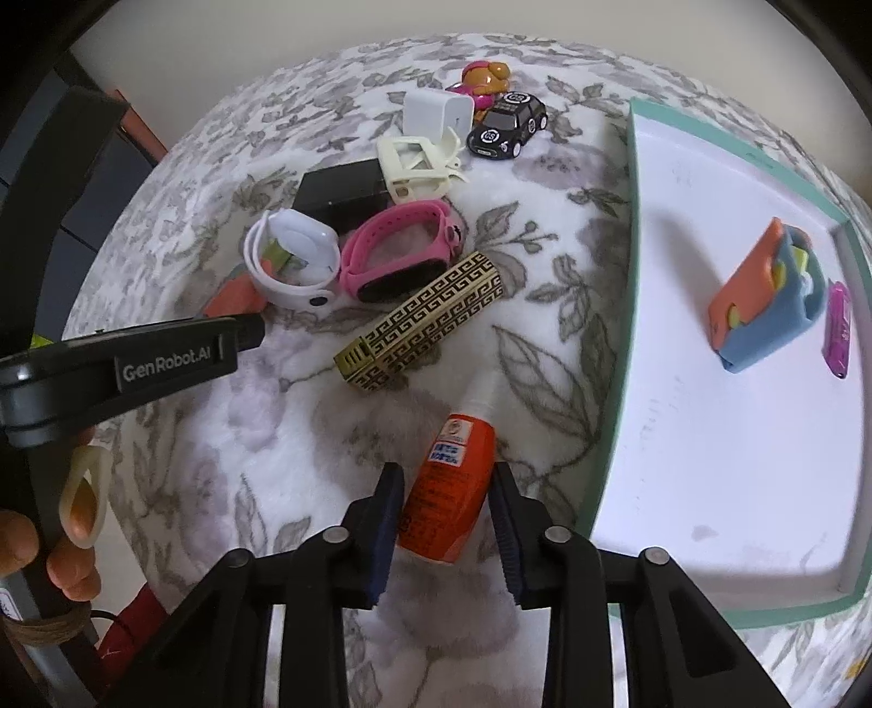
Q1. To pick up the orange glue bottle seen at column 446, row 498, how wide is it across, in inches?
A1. Approximately 0.9 inches.

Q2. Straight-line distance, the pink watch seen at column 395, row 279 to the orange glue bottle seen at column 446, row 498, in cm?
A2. The distance is about 9.9 centimeters.

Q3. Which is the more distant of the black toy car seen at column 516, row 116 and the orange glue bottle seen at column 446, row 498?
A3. The black toy car, by depth.

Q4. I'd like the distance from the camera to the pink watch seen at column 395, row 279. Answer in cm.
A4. Somewhere near 14.9 centimeters.

